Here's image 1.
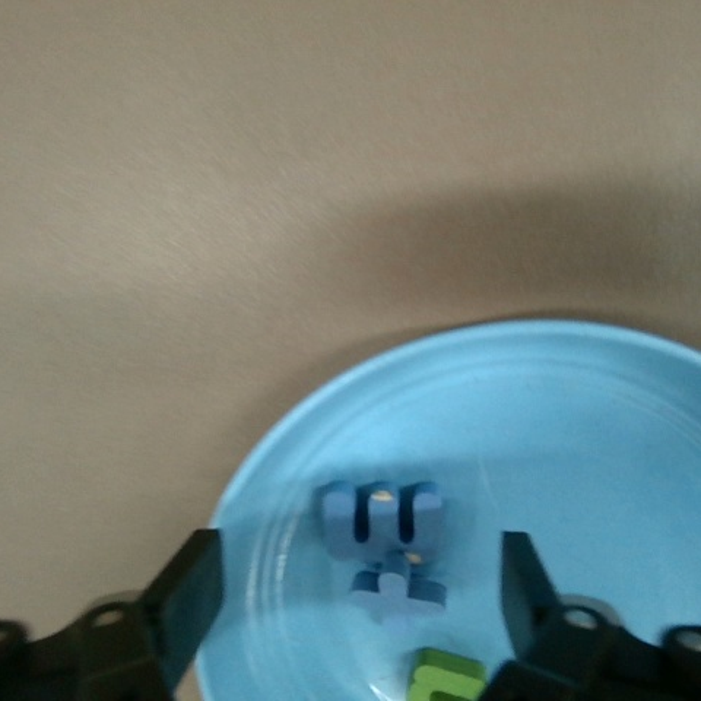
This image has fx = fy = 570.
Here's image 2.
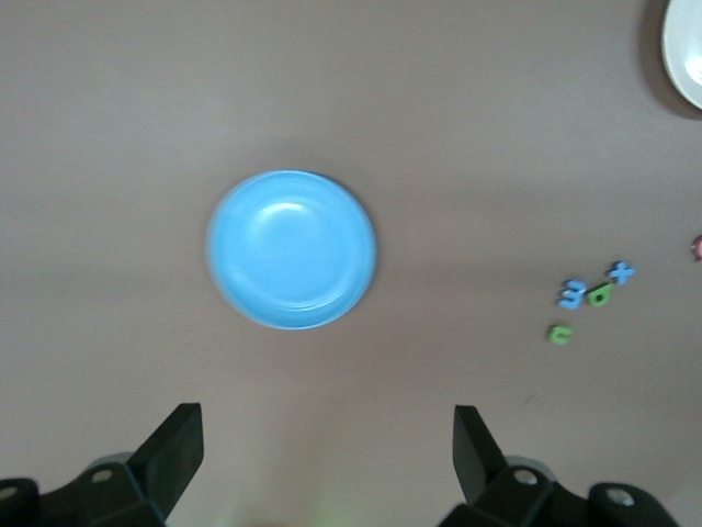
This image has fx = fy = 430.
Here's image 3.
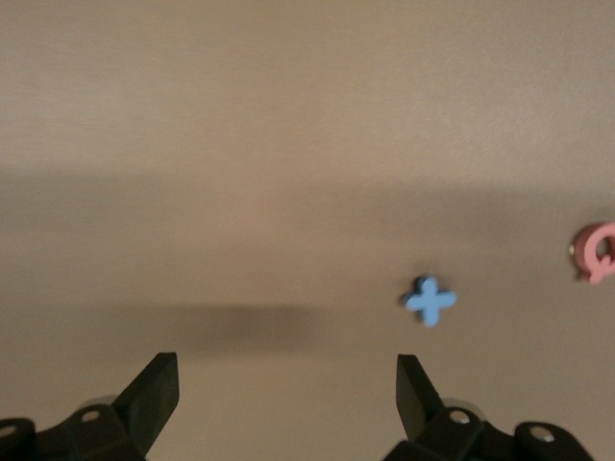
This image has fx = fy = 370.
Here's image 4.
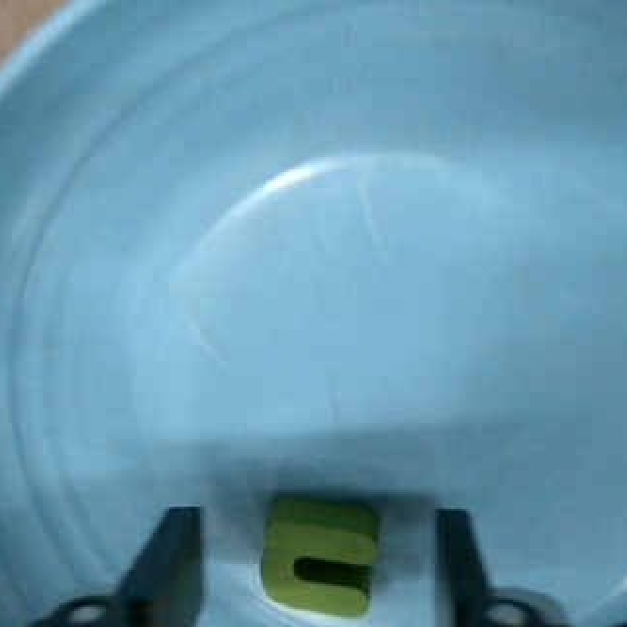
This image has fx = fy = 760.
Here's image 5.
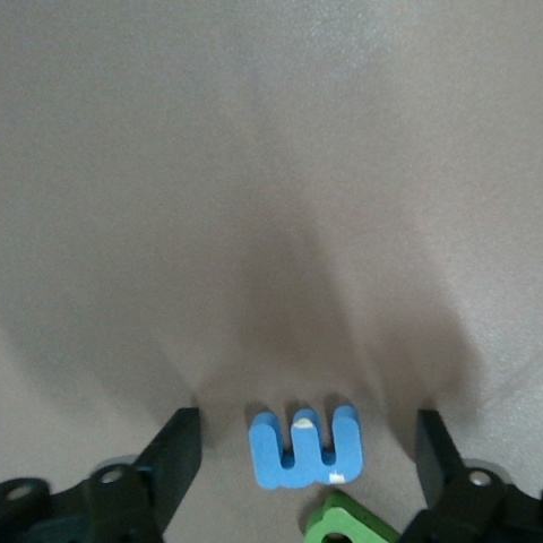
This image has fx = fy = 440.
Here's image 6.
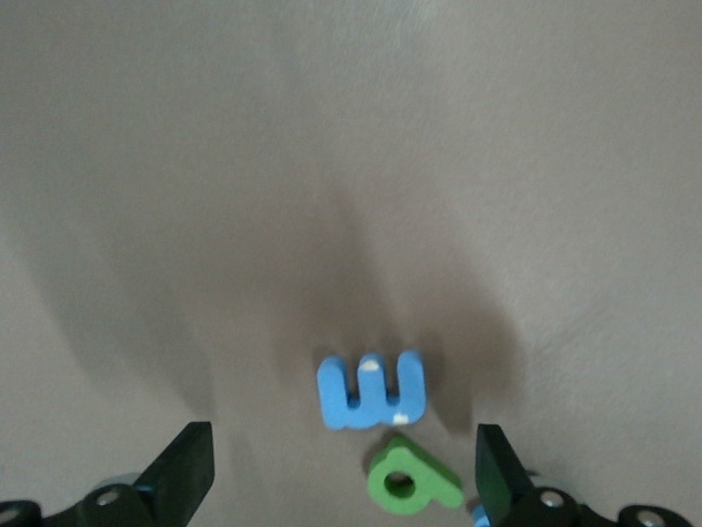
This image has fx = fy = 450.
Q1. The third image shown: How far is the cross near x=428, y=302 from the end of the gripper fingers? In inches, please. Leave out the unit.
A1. 4.0

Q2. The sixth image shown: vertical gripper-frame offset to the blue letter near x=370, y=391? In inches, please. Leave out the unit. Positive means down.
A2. -1.0

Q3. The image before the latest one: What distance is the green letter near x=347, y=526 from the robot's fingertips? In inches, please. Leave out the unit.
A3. 1.3

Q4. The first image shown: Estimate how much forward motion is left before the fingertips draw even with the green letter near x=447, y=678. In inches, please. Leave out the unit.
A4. 0.6

